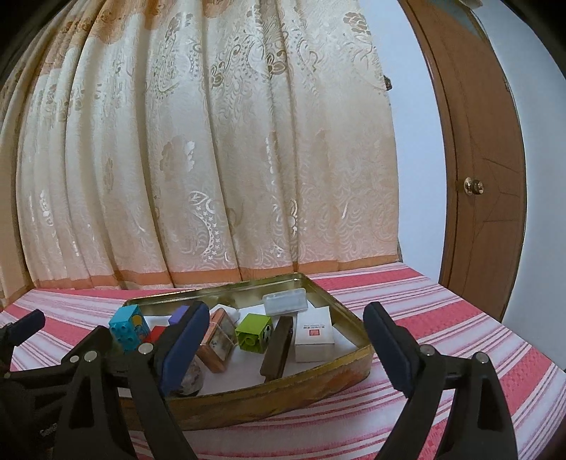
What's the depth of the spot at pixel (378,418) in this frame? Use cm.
13.3cm

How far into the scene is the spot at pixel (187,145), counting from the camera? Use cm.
34.5cm

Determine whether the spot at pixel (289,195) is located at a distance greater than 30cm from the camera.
Yes

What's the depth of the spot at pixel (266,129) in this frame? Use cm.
35.2cm

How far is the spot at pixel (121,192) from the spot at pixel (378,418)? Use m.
0.536m

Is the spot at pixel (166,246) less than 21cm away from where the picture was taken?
No

